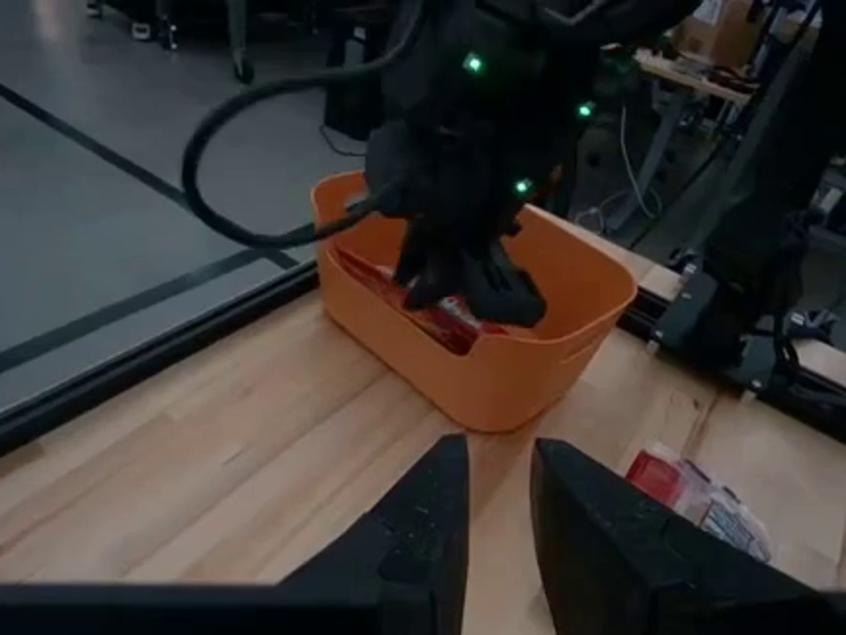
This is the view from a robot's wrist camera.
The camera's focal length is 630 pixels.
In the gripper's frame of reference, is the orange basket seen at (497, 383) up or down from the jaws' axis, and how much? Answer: 0.129 metres down
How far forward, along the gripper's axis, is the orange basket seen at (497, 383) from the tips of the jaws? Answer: Approximately 0.353 metres
